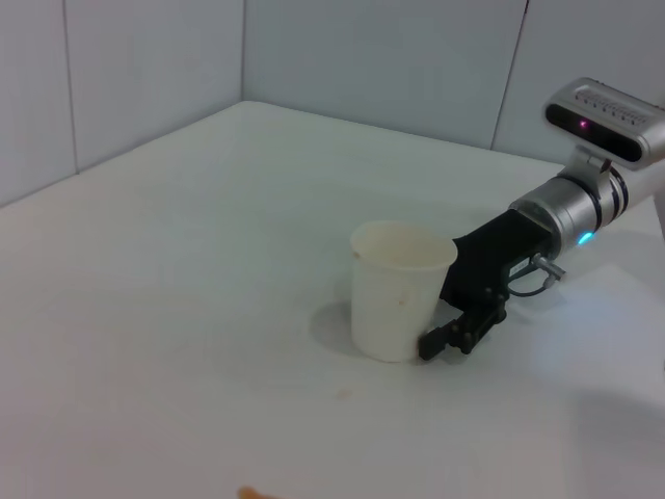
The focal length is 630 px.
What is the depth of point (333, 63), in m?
0.926
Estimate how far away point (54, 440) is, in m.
0.346
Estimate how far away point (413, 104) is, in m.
0.915
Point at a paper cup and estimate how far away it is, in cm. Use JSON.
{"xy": [398, 291], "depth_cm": 39.9}
